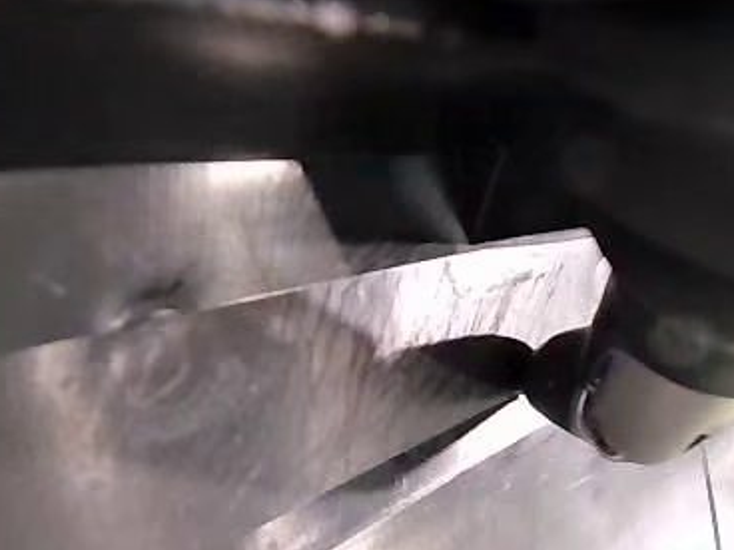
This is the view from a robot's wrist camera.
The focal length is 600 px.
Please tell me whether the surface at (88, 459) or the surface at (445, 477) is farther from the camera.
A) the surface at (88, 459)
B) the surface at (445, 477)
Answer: B
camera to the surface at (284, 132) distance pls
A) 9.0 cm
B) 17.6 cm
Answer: A
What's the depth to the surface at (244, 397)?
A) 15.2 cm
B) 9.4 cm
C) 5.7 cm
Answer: B
